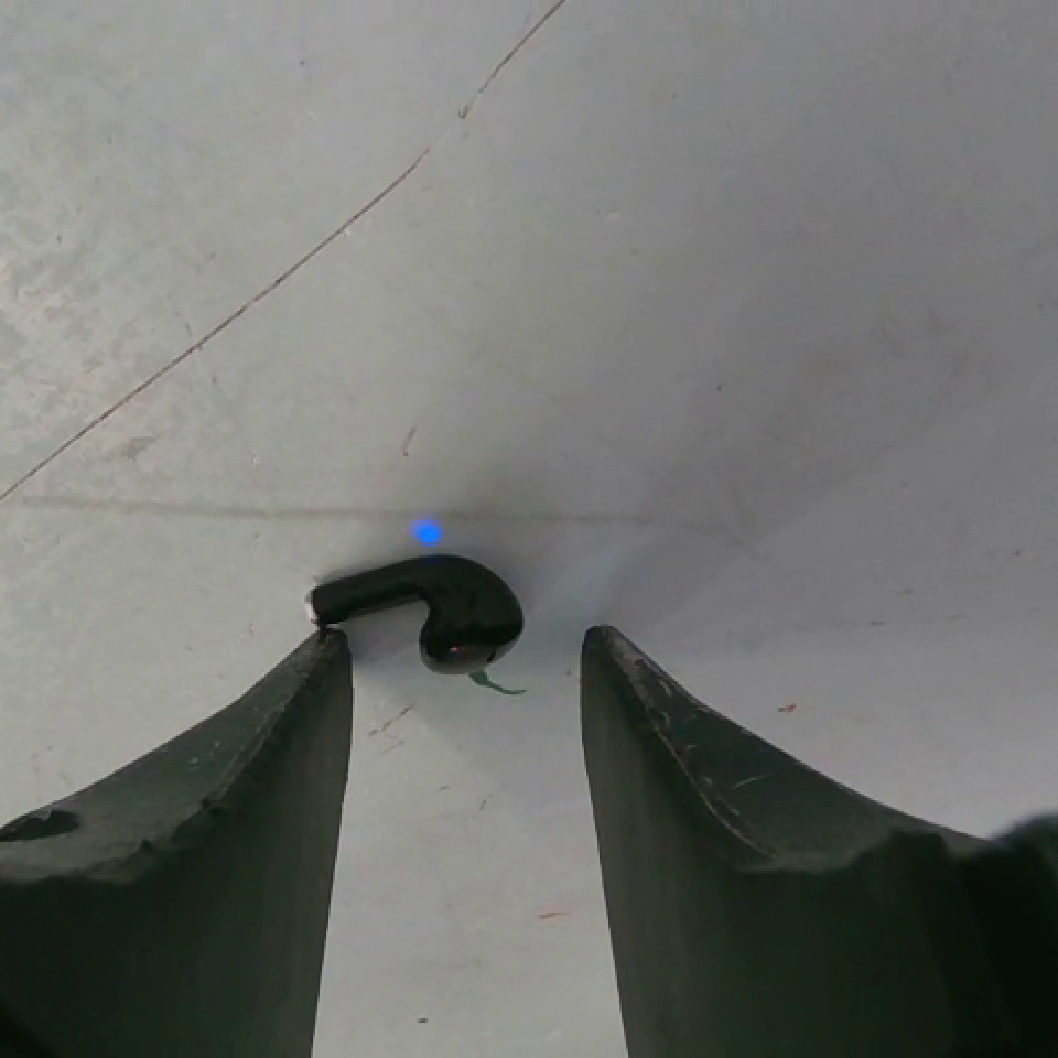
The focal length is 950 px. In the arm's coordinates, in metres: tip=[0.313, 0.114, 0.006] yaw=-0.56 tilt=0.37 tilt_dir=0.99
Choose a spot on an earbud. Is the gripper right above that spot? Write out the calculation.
Earbud: pixel (474, 616)
Where the gripper would land: (461, 644)
Offset right in the image ~ 0.002 m
Offset up in the image ~ 0.006 m
Image right, in the arm's axes = (cos(yaw), sin(yaw)) = (cos(-0.56), sin(-0.56)) = (0.847, -0.531)
Image up, in the arm's axes = (-sin(yaw), cos(yaw)) = (0.531, 0.847)
Move = offset right * image right + offset up * image up = 0.002 * (0.847, -0.531) + 0.006 * (0.531, 0.847) = (0.005, 0.004) m
New position = tip + move = (0.313, 0.114) + (0.005, 0.004) = (0.318, 0.118) m
Distance to move = sqrt(0.005**2 + 0.004**2) = 0.006 m
Lined up (within 0.02 m)? 0.006 < 0.02, so yes
